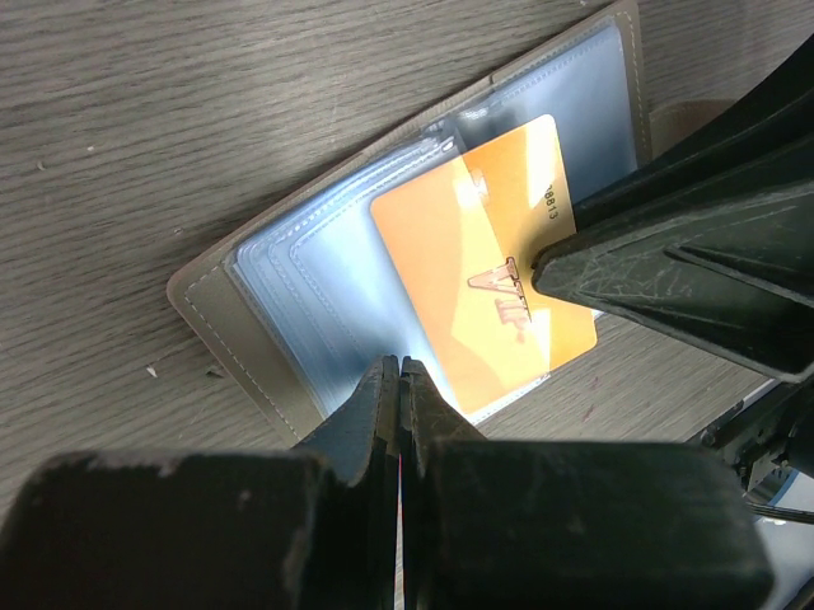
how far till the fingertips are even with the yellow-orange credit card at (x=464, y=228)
25 mm
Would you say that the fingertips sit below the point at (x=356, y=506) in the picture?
no
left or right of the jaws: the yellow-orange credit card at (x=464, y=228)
right
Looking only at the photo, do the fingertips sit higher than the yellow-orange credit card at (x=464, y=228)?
no
